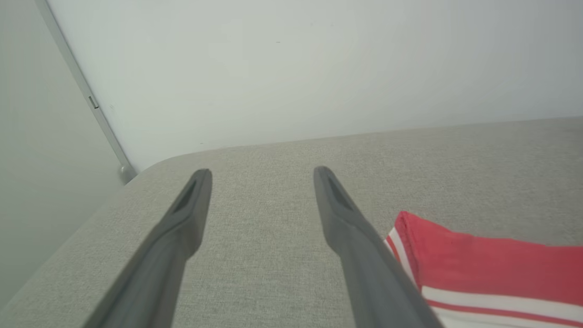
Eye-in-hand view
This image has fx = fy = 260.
Okay, how far behind the surface at (284, 191) does the surface at (372, 28) sit in centimeters?

around 19.5 cm

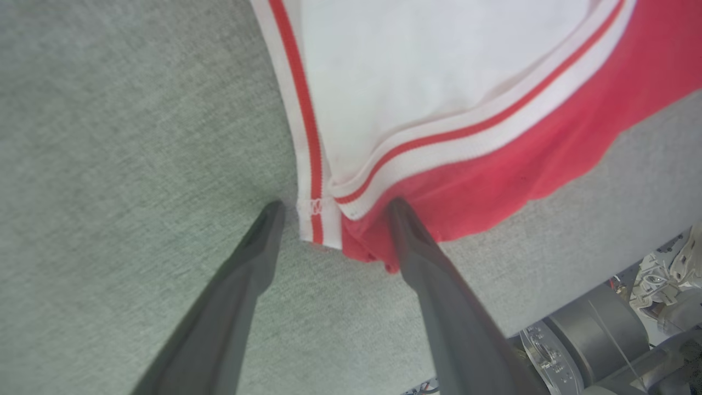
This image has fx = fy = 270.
Okay, how far behind the surface at (329, 62) does the surface at (358, 333) sit in centimeters?

around 5.2 cm

